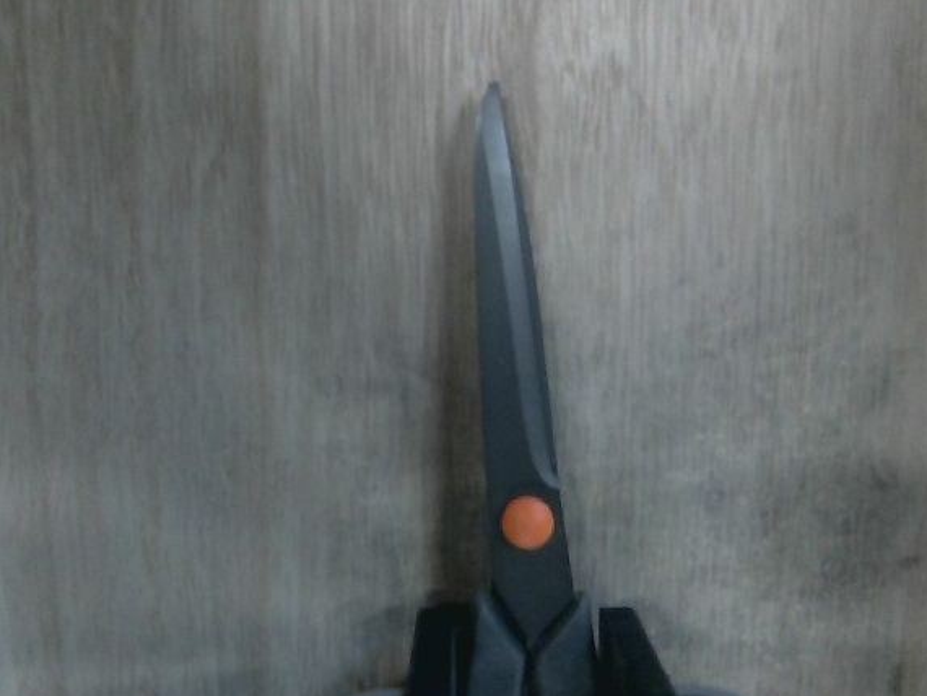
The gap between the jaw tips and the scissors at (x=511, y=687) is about 1.6 cm.
